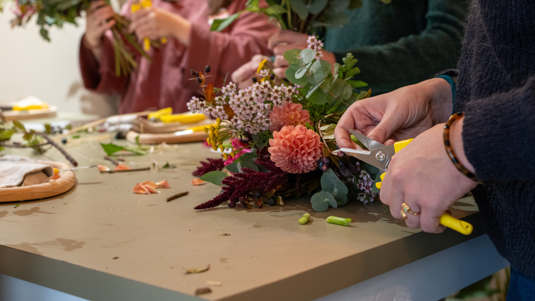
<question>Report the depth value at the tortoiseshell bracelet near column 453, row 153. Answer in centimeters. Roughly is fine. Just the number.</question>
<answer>55</answer>
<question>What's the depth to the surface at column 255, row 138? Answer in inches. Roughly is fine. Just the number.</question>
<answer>31</answer>
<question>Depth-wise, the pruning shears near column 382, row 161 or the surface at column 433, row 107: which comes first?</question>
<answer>pruning shears near column 382, row 161</answer>
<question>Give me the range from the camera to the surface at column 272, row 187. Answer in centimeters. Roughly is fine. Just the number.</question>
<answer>71</answer>
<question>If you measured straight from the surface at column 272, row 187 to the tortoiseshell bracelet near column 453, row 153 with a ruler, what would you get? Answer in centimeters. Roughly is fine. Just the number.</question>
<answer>25</answer>
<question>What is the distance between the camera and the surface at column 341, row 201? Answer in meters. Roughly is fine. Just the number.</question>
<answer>0.70</answer>
